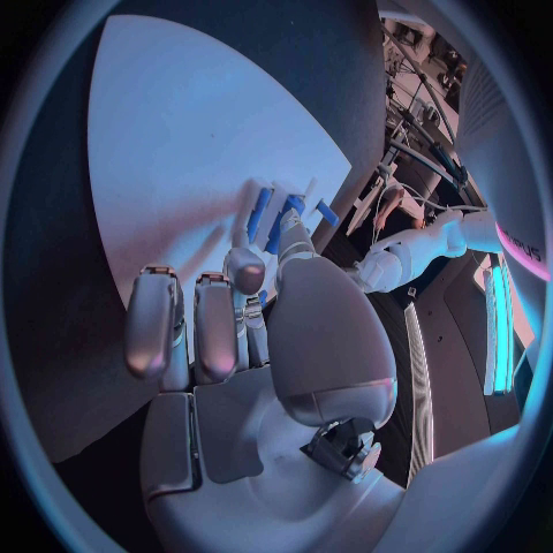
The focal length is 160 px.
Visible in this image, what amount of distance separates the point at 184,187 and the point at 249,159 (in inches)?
2.00

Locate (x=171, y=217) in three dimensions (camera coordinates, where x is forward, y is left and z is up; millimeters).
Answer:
(85, 65, 30)

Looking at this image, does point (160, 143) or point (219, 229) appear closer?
point (160, 143)

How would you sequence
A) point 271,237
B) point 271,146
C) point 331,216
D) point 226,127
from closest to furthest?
point 226,127 → point 271,146 → point 271,237 → point 331,216

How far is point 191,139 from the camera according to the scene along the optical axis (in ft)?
0.215

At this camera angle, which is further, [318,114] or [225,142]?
[318,114]

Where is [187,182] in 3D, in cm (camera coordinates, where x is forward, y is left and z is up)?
(8.0, 5.2, 4.5)

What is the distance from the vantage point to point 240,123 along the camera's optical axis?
7.9 cm

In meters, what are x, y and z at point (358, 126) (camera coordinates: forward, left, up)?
(0.193, -0.148, 0.204)

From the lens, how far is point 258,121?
8.7 centimetres

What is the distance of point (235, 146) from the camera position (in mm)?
89

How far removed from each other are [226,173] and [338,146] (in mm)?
187

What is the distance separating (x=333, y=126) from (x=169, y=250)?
8.17 inches

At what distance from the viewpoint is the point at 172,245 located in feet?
0.325

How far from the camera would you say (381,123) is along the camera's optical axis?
0.836 feet

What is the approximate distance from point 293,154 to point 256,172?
0.047 metres

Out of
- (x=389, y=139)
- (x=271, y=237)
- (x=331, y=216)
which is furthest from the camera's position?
(x=389, y=139)

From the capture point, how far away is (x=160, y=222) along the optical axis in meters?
0.081

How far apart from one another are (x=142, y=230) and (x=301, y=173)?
16.5cm

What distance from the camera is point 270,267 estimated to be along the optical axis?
29.1cm

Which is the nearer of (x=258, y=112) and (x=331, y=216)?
(x=258, y=112)

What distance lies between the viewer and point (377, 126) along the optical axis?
9.69 inches

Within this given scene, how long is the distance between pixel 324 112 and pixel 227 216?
134 millimetres
